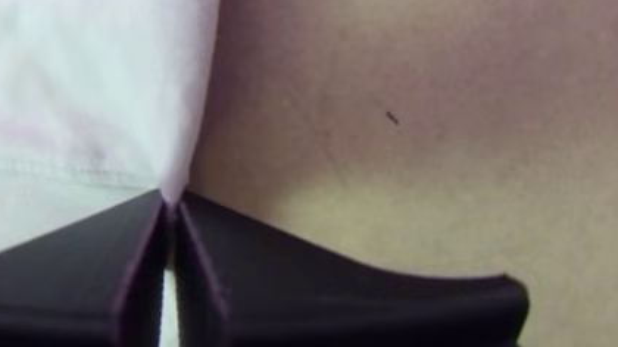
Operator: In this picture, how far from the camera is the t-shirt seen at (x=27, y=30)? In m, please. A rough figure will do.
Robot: Approximately 0.11 m.
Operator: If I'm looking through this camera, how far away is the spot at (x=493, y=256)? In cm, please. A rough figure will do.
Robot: 12 cm from the camera.
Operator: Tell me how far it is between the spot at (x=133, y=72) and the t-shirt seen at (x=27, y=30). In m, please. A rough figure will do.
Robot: Looks like 0.03 m.
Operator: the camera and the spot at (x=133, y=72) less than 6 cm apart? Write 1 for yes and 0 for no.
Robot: 0
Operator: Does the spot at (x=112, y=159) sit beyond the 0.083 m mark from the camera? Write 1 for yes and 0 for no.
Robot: 1
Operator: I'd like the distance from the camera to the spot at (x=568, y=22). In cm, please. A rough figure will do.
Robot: I'd estimate 10 cm.
